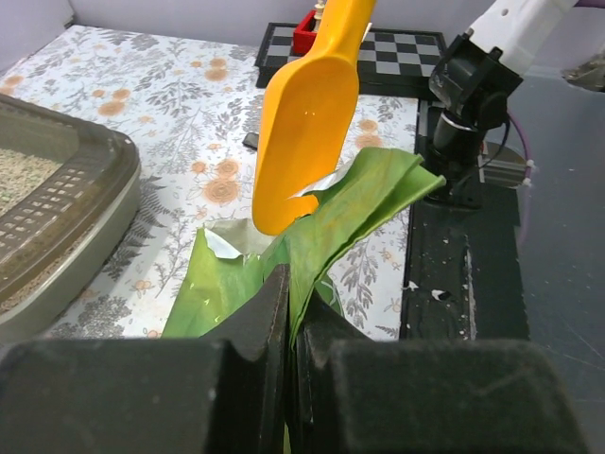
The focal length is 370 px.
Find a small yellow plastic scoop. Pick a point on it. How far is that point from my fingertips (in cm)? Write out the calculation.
Where the fingertips would meet: at (291, 275), depth ≈ 14.9 cm
Small yellow plastic scoop: at (312, 94), depth ≈ 22.3 cm
Ahead = object depth − fingertip depth = 22.3 − 14.9 = 7.4 cm
Right of the fingertips ≈ 1.2 cm
Down from the fingertips ≈ -10.0 cm
Distance = √(ahead² + right² + down²) = √(7.4² + 1.2² + (-10.0)²) = 12.5 cm
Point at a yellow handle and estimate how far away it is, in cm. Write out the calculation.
Pixel: (345, 19)
Opposite edges: (321, 19), (363, 33)
Span in the image = √((363 − 321)² + (33 − 19)²) = 44 px
Real span ≈ 2.6 cm
Distance from the camera = focal length × real span / span in the image = 370 × 2.6 / 44 = 21.9 cm
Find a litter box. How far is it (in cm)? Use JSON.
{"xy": [70, 170], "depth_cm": 38.6}
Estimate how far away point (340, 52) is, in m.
0.215
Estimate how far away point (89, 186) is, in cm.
36.5
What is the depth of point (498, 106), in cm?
40.9
